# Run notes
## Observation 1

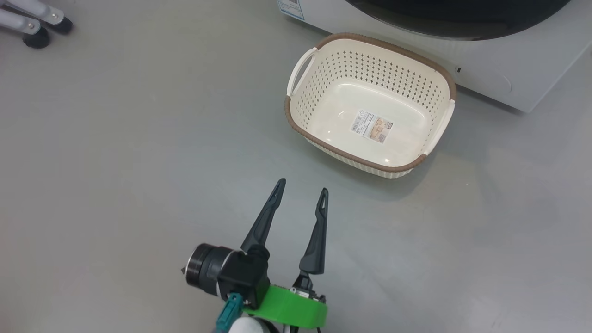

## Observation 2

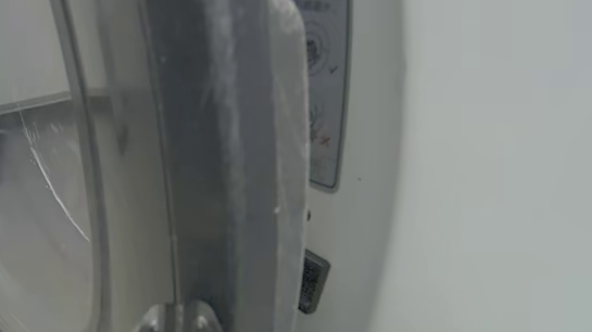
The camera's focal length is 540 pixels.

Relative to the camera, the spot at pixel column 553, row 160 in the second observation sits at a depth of 10.7 centimeters.
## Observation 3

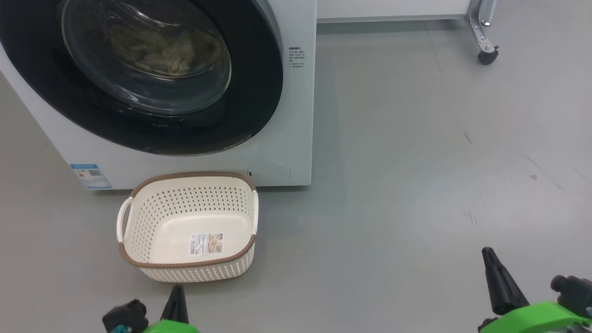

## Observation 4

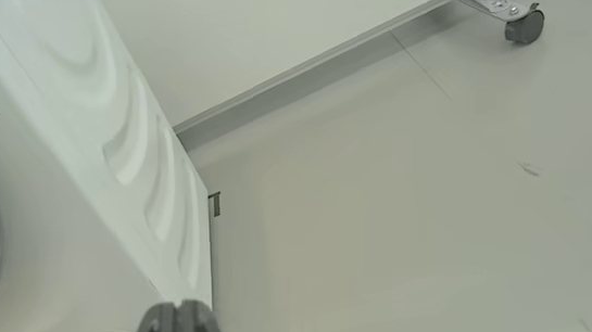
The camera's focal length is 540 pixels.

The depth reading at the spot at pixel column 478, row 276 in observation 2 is 11.6 centimeters.
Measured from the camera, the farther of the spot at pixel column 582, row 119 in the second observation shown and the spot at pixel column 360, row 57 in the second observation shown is the spot at pixel column 360, row 57 in the second observation shown.
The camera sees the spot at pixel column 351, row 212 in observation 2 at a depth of 13.8 centimeters.
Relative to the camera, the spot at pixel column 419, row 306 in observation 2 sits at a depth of 12.6 centimeters.
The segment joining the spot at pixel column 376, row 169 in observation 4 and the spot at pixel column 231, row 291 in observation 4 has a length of 30.5 centimeters.
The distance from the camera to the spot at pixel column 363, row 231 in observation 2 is 13.6 centimeters.
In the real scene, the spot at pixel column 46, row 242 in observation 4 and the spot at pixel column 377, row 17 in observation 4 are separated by 84.3 centimeters, point to point.
